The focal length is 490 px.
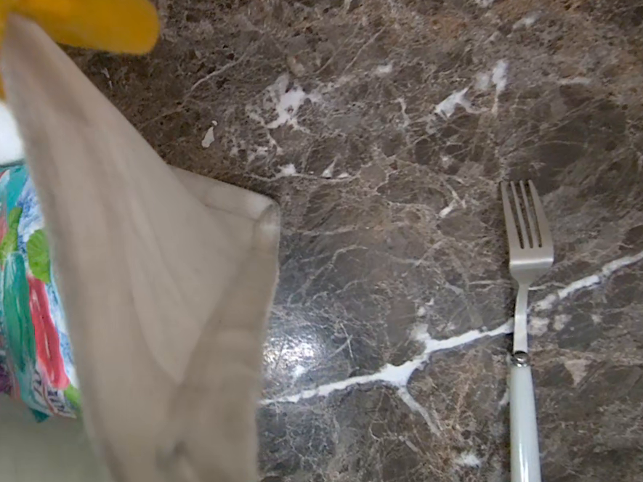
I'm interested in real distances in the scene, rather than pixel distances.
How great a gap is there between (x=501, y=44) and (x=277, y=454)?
0.257 m

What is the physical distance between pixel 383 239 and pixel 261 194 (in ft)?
0.244

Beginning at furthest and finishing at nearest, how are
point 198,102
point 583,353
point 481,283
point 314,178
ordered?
1. point 583,353
2. point 481,283
3. point 314,178
4. point 198,102

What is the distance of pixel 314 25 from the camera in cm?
27.0

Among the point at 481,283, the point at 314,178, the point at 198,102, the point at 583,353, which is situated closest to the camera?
the point at 198,102

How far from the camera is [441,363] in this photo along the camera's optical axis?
331 mm

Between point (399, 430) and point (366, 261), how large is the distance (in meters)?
0.100

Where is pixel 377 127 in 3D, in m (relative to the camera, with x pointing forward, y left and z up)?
(0.292, -0.028, 0.061)

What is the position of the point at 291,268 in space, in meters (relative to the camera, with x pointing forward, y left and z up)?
(0.295, 0.020, -0.014)

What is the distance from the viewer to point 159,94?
0.834ft

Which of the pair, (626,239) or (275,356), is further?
(626,239)

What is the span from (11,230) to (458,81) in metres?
0.249

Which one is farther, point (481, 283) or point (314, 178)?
point (481, 283)

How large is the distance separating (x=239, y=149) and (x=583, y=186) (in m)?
0.196

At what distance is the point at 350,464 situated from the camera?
1.082ft

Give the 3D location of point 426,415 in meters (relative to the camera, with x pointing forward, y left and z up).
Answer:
(0.336, -0.055, -0.095)

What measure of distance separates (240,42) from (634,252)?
0.253 meters

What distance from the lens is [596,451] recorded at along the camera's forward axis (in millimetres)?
369

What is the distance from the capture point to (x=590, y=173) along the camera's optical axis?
0.330 metres

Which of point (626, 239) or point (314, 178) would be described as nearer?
point (314, 178)

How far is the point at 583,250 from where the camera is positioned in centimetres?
33.9

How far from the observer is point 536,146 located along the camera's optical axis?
319mm

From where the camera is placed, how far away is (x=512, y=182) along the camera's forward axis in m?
0.318
